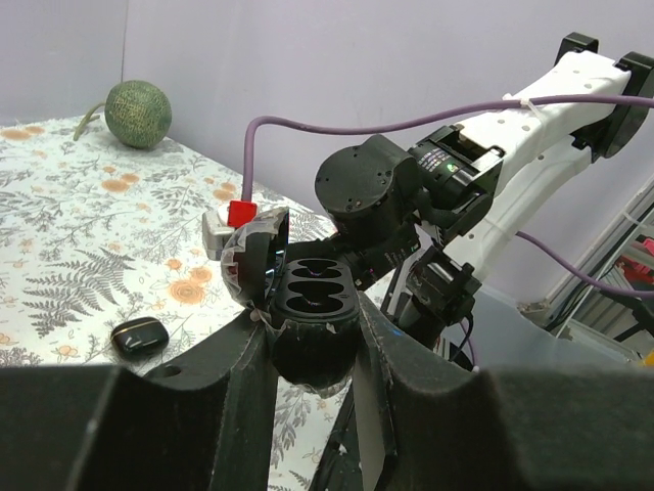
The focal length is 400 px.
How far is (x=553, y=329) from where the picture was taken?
0.757m

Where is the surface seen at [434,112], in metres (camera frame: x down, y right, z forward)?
(-0.245, 0.207, 0.714)

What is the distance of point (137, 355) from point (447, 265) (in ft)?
1.200

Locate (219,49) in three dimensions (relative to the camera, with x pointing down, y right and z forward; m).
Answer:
(-0.401, -0.201, 0.800)

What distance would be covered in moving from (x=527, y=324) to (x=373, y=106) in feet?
1.646

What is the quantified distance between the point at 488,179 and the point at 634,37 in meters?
0.481

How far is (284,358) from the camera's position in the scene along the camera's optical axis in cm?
8.6

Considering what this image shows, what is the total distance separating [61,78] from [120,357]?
64.4 cm

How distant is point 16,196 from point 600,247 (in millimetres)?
925

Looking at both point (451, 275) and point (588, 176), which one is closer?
point (451, 275)

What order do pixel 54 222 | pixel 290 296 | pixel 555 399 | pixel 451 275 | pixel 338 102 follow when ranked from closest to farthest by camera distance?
pixel 555 399 < pixel 290 296 < pixel 451 275 < pixel 54 222 < pixel 338 102

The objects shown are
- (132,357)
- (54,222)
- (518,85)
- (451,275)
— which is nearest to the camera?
(132,357)

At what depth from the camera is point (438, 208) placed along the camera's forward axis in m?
0.332

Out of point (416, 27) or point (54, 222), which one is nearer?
point (54, 222)

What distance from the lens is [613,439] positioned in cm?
3.1

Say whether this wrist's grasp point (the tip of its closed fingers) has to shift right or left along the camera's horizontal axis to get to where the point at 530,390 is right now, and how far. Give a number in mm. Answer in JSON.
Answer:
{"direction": "right", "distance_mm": 19}

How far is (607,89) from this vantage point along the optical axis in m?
0.376

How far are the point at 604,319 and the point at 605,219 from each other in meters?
0.449

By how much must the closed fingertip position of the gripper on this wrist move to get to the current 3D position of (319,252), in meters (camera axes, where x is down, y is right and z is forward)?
(-0.016, 0.002, 0.171)

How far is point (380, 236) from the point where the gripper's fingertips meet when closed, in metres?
0.158

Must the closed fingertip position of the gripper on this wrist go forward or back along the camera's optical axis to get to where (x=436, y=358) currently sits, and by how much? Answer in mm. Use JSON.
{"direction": "back", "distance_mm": 70}

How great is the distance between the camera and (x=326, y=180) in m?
0.286

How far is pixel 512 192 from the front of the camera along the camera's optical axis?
472 mm

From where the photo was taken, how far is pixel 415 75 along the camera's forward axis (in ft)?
2.298

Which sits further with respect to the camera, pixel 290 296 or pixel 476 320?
pixel 476 320

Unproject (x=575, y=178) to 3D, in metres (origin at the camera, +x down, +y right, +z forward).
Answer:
(-0.122, 0.442, 0.683)

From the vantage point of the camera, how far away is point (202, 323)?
0.478m
